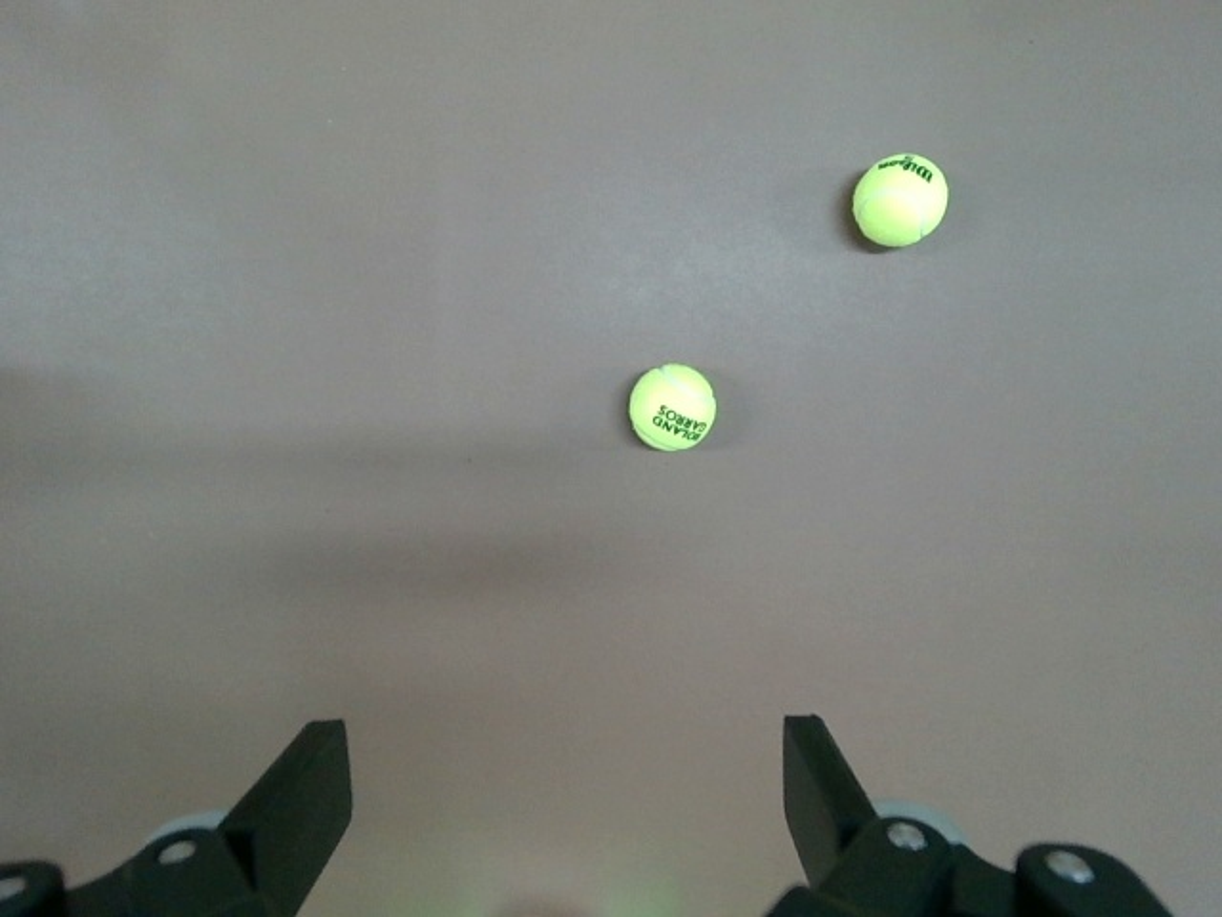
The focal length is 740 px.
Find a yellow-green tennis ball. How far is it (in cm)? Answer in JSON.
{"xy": [902, 195], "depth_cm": 55.4}
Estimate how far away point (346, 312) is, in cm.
60.8
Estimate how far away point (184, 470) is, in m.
0.628
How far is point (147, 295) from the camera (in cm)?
60.3
